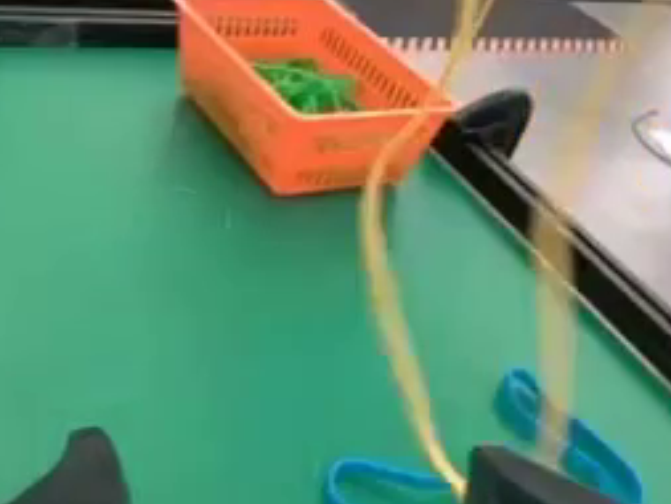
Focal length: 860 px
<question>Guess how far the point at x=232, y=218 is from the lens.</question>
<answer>It's roughly 44.7 centimeters from the lens.</answer>
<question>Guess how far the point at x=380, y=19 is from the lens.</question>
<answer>It's roughly 312.3 centimeters from the lens.</answer>
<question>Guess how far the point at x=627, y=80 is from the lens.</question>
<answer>It's roughly 337.0 centimeters from the lens.</answer>
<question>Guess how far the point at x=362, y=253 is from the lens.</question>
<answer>It's roughly 45.6 centimeters from the lens.</answer>
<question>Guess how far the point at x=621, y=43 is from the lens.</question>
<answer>It's roughly 365.7 centimeters from the lens.</answer>
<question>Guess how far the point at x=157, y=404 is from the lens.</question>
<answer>It's roughly 33.0 centimeters from the lens.</answer>
